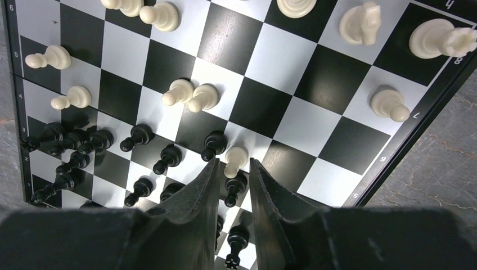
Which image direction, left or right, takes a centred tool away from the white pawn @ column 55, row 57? Right
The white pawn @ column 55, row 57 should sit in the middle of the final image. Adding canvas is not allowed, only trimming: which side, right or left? Right
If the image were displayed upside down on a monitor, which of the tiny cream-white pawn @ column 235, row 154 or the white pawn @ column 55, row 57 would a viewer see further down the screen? The white pawn
